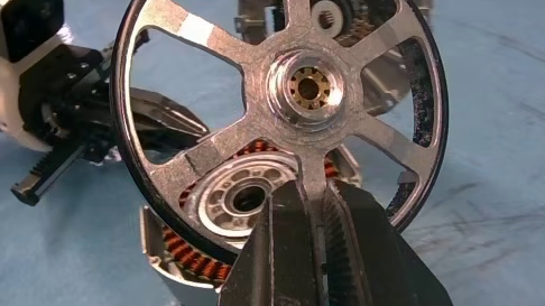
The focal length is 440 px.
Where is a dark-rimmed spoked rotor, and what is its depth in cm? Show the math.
Position in the image: (305, 129)
Opposite edges: (117, 116), (437, 53)
Span in pixels = sqrt((437 - 117)**2 + (116 - 53)**2) = 326 px
Physical span ~ 7.9 cm
Depth = focal length * physical span / span in pixels = 440 * 7.9 / 326 = 10.7 cm
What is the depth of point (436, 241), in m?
0.182
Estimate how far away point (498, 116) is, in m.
0.225
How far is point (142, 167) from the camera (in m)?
0.093
